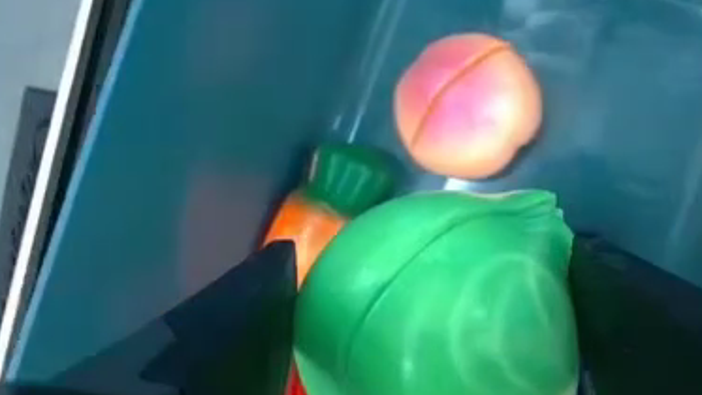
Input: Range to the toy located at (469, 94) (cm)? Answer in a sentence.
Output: The toy located at (469, 94) lies at roughly 20.9 cm from the camera.
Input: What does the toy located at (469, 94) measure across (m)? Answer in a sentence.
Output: The breadth of the toy located at (469, 94) is about 0.052 m.
